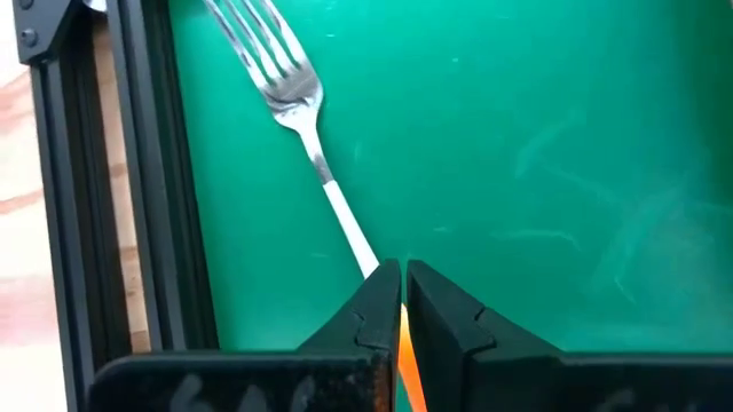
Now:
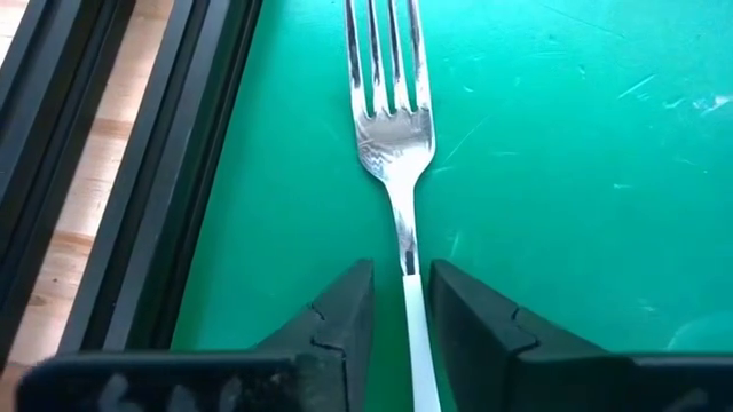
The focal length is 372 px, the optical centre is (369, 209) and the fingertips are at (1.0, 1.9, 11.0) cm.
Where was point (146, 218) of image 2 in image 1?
[159, 224]
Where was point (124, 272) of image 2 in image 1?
[163, 271]
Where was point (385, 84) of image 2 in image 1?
[270, 57]
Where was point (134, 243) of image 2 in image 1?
[159, 245]
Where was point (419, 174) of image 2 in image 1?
[317, 114]
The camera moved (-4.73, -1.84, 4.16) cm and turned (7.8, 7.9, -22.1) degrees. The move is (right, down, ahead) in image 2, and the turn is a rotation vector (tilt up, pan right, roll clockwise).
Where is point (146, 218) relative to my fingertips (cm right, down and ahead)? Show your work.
Same point in image 1: (159, 224)
Lens distortion: small
With the camera's turn undone = (159, 224) rotated by (-7.8, -7.9, 22.1) degrees = (87, 179)
Parallax in x = 87 - 146 = -59 px
Pixels from centre = 87 - 369 = -282 px
Depth = (focal length * move right - pixels from centre * move ahead) / parallax = (372 * (-4.73) - (-282) * 4.16) / (-59) = (-1759.56 - (-1173.12)) / (-59) = -586.44 / (-59) = 9.9 cm
Right of the camera = (x - centre x) * depth / focal length = (146 - 369) * 9.9 / 372 = -5.9 cm
Down from the camera = (y - centre y) * depth / focal length = (218 - 209) * 9.9 / 372 = 0.2 cm
From the fingertips = (right, down, depth) - fingertips = (-5.9, 0.2, 9.9) - (1.0, 1.9, 11.0) = (-6.9, -1.7, -1.1) cm
Between the fingers? no
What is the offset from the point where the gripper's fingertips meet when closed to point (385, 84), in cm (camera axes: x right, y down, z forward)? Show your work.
Same point in image 1: (270, 57)
Lens distortion: small
With the camera's turn undone = (270, 57) rotated by (-7.8, -7.9, 22.1) degrees = (276, 73)
Parallax in x = 276 - 385 = -109 px
Pixels from centre = 276 - 369 = -93 px
Depth = (focal length * move right - pixels from centre * move ahead) / parallax = (372 * (-4.73) - (-93) * 4.16) / (-109) = (-1759.56 - (-386.88)) / (-109) = -1372.68 / (-109) = 12.6 cm
Right of the camera = (x - centre x) * depth / focal length = (385 - 369) * 12.6 / 372 = 0.5 cm
Down from the camera = (y - centre y) * depth / focal length = (84 - 209) * 12.6 / 372 = -4.2 cm
From the fingertips = (right, down, depth) - fingertips = (0.5, -4.2, 12.6) - (1.0, 1.9, 11.0) = (-0.5, -6.1, 1.6) cm
Between the fingers? no
